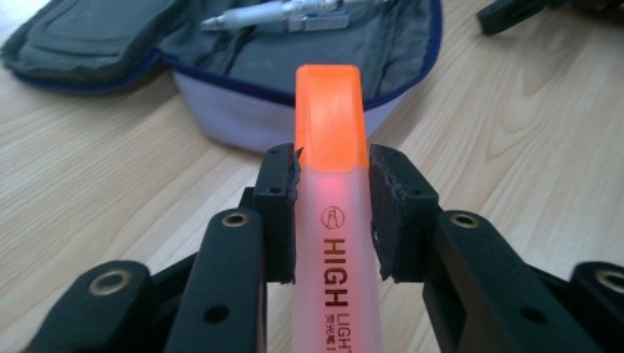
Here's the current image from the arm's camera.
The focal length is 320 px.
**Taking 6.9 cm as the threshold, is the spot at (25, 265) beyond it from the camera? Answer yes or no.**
yes

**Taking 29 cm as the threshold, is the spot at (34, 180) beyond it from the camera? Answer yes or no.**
no

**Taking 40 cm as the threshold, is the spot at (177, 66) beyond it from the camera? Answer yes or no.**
no

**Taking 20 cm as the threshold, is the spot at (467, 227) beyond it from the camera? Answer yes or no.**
no

